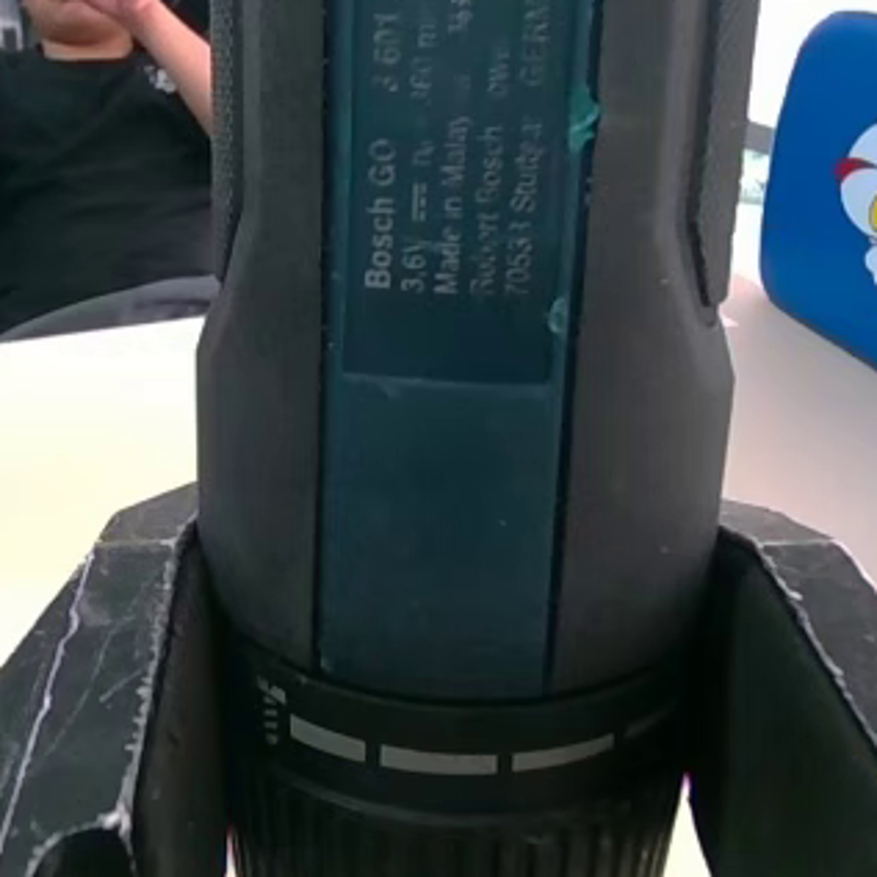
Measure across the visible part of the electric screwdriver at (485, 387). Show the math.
Actual span ≈ 3.4 cm
Edges: (200, 381), (728, 393)
Span in the image = √((728 - 200)² + (393 - 381)²) = 528 px
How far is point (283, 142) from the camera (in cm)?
6.4
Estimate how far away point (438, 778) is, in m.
0.072
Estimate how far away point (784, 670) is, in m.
0.067
